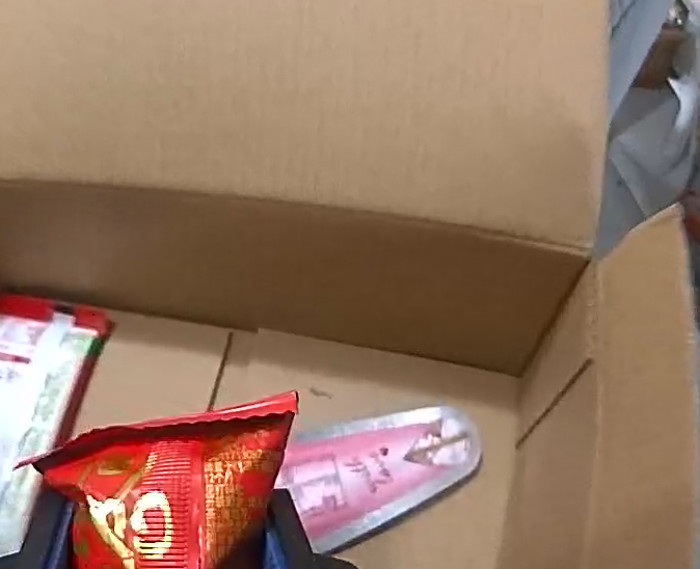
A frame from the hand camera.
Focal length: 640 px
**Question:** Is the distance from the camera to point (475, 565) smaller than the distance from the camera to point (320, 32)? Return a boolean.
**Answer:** False

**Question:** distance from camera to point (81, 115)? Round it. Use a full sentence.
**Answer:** The picture puts point (81, 115) at a depth of 18 cm.

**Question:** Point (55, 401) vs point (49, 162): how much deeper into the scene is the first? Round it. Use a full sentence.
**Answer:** Seen from the camera, point (55, 401) lies further off than point (49, 162) by about 4 cm.

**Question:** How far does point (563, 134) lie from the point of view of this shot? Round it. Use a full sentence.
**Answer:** Point (563, 134) appears at a camera distance of 17 cm.

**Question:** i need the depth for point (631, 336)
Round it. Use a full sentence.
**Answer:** The distance from the camera to point (631, 336) comes out to 15 cm.

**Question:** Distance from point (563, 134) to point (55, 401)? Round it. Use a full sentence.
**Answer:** The distance of point (55, 401) from point (563, 134) is about 20 cm.

